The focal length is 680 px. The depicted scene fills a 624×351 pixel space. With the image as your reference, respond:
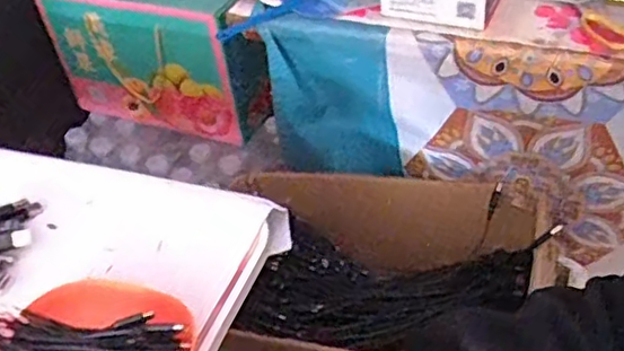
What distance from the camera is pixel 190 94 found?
105.0 cm

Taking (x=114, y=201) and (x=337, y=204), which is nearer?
(x=114, y=201)

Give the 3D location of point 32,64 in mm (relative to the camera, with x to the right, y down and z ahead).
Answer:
(-438, -175, 1108)

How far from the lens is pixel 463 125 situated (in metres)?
0.78

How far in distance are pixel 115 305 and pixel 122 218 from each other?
0.12 metres

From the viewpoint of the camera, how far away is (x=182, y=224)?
0.60 metres

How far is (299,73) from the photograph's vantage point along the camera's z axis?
0.82 m

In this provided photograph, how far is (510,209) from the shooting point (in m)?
0.84

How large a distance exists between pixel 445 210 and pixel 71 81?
0.65 m

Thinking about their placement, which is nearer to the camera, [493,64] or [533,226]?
[493,64]

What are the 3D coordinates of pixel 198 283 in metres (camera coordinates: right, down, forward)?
(-0.088, 0.084, 0.549)

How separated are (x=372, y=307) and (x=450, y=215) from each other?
0.17 meters

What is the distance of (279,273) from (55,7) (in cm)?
55.6

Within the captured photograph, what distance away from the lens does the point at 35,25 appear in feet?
3.56

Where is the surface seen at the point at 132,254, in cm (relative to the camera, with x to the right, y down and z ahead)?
(-14.6, 6.4, 58.3)

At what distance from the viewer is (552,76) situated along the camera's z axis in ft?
2.27

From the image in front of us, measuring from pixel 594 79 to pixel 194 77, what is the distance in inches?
22.89

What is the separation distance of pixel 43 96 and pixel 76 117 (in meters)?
0.06

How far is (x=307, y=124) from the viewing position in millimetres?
900

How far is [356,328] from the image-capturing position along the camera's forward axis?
78.3 centimetres

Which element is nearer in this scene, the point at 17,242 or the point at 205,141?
the point at 17,242

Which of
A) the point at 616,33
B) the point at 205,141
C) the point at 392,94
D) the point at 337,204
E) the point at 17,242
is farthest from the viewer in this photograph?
the point at 205,141

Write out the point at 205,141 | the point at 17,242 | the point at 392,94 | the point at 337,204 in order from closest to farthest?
the point at 17,242 → the point at 392,94 → the point at 337,204 → the point at 205,141
